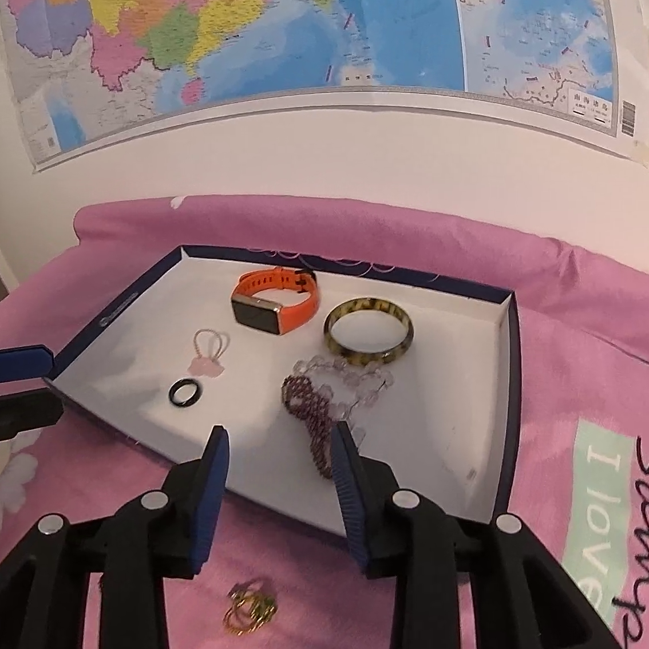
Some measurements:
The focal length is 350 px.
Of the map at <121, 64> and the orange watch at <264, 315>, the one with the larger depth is the map.
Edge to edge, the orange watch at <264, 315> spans 6.3 cm.
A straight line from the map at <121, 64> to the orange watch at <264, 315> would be 39.8 cm long.
